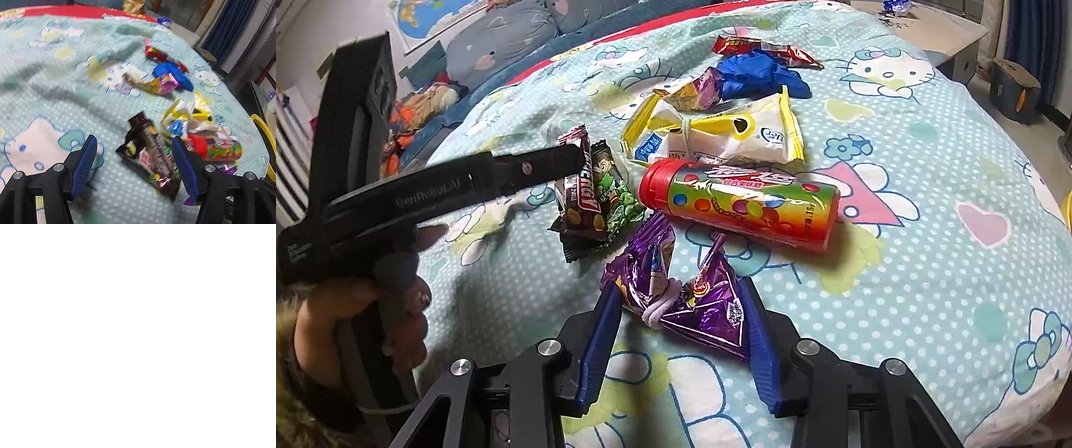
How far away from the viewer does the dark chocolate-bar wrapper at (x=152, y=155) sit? 12.9 cm
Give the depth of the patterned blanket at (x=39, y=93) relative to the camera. 15.0 cm
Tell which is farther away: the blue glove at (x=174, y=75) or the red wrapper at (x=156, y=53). the red wrapper
